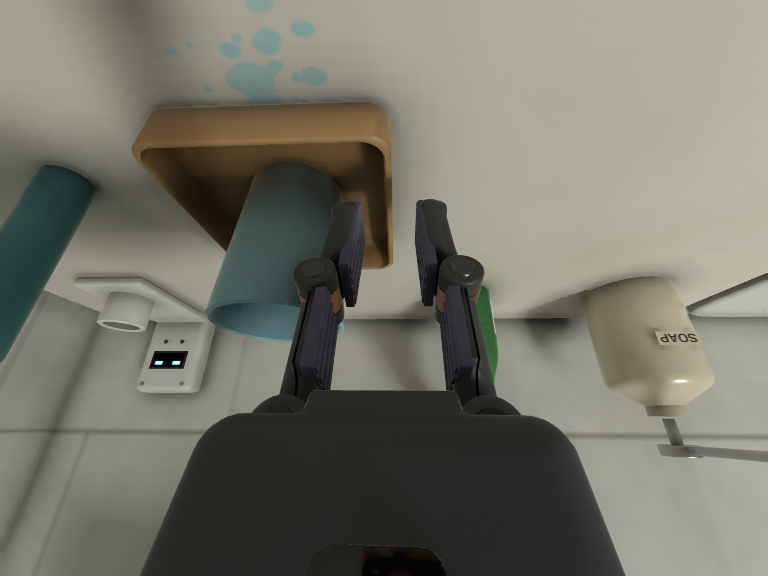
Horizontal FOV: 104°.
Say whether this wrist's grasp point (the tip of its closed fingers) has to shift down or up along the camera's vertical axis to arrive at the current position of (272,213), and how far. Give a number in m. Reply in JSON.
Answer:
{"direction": "up", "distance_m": 0.019}

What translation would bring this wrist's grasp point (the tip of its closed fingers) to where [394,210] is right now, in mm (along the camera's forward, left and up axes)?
(97, -6, 39)

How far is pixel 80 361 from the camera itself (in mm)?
458

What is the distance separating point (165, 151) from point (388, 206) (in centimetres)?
12.8

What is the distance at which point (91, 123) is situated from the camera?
0.17 meters

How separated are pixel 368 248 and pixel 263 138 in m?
0.13

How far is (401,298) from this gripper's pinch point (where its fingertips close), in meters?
0.26

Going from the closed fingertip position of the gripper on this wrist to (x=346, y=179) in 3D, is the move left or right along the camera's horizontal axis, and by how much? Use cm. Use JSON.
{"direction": "left", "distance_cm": 2.7}

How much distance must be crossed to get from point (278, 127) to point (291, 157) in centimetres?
3.9

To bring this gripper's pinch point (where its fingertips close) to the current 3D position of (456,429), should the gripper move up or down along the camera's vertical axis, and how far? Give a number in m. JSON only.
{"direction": "down", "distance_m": 0.046}

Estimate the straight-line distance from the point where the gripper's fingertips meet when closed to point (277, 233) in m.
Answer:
0.06

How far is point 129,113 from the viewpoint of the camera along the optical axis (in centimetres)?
16.1

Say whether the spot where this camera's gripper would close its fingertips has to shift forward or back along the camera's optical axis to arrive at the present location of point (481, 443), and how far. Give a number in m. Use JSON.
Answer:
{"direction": "back", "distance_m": 0.084}

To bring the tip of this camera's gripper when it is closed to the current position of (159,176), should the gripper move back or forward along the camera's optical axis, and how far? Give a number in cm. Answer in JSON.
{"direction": "forward", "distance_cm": 2.8}

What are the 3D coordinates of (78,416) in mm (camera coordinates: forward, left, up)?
(427, 434, -183)

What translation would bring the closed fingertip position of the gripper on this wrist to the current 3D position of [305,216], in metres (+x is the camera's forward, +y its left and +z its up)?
(0.031, 0.046, 0.019)

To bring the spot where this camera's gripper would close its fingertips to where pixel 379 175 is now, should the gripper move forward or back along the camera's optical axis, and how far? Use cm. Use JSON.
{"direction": "forward", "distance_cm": 5.8}

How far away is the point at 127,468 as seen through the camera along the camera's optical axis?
397mm

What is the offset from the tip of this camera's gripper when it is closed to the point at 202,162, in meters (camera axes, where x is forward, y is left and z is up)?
(0.051, 0.114, 0.057)

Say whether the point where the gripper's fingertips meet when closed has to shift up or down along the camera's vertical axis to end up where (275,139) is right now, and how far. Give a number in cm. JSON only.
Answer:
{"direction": "up", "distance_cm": 4.9}
